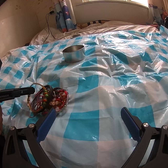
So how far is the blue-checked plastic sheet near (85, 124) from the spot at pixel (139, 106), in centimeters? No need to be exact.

11 centimeters

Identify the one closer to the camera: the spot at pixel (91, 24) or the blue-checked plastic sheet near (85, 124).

the blue-checked plastic sheet near (85, 124)

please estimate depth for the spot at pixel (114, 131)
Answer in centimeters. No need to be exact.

10 centimeters

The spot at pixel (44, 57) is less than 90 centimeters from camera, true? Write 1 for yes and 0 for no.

1

